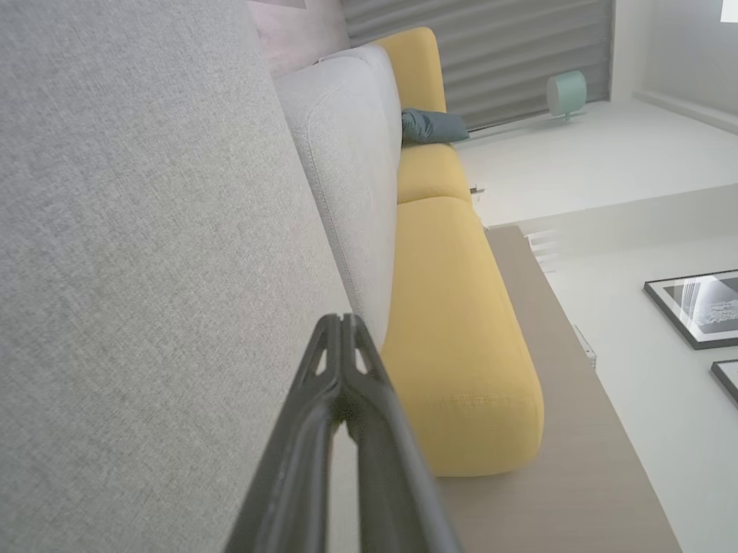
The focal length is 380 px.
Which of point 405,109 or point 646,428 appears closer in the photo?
point 646,428

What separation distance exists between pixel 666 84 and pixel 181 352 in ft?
13.269

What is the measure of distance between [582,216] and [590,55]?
2220mm

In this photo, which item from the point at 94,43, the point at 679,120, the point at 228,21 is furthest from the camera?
the point at 679,120

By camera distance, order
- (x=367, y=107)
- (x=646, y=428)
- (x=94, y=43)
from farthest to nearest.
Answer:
(x=646, y=428), (x=367, y=107), (x=94, y=43)

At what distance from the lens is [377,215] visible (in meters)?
0.862

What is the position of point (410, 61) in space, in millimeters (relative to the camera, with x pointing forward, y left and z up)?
(2582, -277, 1440)

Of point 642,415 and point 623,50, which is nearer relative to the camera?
point 642,415

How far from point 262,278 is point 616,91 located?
4133 millimetres

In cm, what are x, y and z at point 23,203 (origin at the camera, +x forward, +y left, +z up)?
(11.6, 11.6, 2.5)

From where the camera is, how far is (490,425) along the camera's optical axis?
2.649 feet

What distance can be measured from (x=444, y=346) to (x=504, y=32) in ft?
11.024

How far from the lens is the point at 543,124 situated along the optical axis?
3.332 meters

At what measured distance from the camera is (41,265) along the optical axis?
118 mm

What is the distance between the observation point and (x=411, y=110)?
2.444m

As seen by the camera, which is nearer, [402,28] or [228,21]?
[228,21]

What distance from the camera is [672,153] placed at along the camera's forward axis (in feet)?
7.532

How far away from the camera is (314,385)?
7.7 cm

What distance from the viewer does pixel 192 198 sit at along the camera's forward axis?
201mm

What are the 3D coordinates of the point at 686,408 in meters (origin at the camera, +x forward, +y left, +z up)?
(1.242, -1.032, -0.430)

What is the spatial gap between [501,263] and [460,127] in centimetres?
111.9

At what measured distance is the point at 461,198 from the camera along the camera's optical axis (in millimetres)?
1782

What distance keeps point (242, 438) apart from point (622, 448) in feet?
3.434
